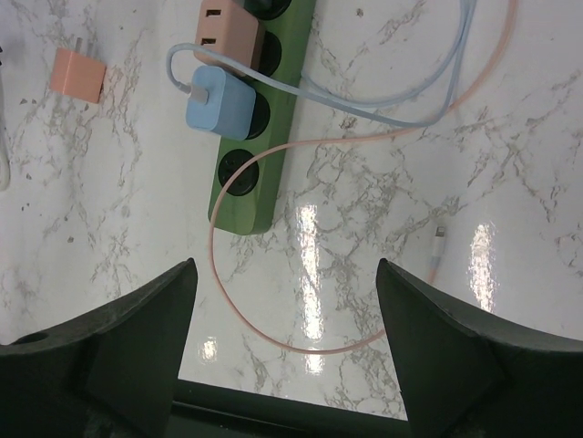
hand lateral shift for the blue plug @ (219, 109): left 4 cm
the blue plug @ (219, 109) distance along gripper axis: 13 cm
